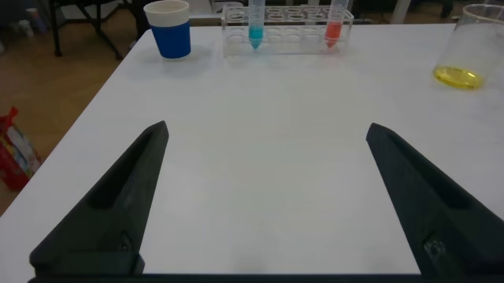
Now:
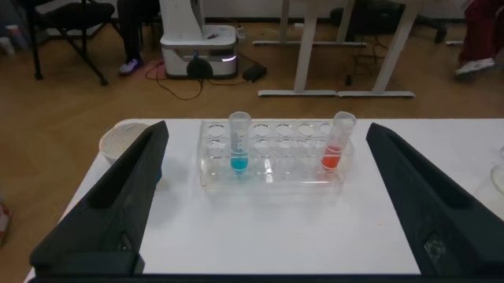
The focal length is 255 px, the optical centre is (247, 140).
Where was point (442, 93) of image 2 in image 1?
hidden
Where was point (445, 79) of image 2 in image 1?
hidden
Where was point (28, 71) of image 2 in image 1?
[48, 50]
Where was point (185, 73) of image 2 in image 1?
hidden
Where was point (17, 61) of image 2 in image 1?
[37, 42]
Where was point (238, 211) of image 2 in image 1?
[256, 68]
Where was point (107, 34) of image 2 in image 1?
[120, 19]
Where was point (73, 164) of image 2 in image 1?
hidden
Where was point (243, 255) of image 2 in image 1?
[262, 87]
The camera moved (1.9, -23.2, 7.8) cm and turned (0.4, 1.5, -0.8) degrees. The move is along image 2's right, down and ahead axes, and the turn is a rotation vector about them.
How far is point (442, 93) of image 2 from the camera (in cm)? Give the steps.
Same point in image 1: hidden, so can't triangulate
Estimated depth ≈ 198.2 cm
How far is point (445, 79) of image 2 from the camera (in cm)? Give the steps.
Same point in image 1: hidden, so can't triangulate
Estimated depth ≈ 214.2 cm
